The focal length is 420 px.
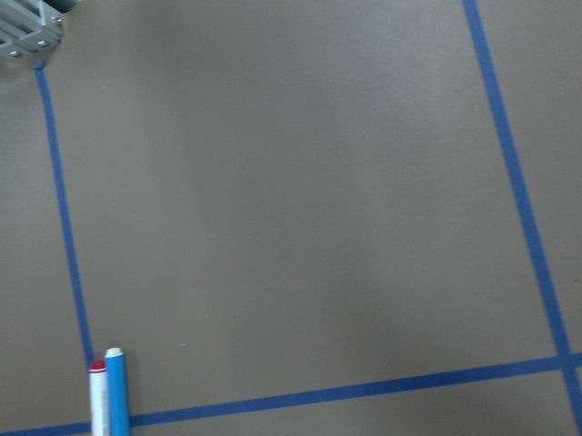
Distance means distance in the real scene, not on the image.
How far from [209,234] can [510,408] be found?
0.286 metres

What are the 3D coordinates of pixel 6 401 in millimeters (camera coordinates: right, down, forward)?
(-314, 204, 461)

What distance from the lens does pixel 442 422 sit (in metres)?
0.330

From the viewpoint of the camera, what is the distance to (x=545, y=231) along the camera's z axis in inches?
12.37

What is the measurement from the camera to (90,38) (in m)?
0.443

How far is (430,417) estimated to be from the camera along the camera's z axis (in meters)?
0.332

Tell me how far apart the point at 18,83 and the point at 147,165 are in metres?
0.200

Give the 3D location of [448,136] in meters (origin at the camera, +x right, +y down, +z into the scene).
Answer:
(0.127, -0.064, 0.337)

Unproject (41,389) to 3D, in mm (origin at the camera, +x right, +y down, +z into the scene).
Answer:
(-267, 185, 447)

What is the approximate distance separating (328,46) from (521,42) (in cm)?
15.3

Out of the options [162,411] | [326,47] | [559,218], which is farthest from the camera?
[162,411]

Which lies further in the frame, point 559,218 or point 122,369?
point 122,369

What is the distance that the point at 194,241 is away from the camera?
40.0 centimetres

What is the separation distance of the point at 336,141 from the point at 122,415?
1.087ft

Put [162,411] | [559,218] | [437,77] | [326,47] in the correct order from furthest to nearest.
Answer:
[162,411] > [326,47] > [437,77] > [559,218]

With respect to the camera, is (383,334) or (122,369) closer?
(383,334)

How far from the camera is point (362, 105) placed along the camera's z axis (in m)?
0.358

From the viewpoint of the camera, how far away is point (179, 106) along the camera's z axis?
0.410 meters

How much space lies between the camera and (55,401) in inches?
17.37

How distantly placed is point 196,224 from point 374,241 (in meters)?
0.167

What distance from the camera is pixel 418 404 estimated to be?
0.335 metres

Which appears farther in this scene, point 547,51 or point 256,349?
point 256,349

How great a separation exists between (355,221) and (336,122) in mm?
88
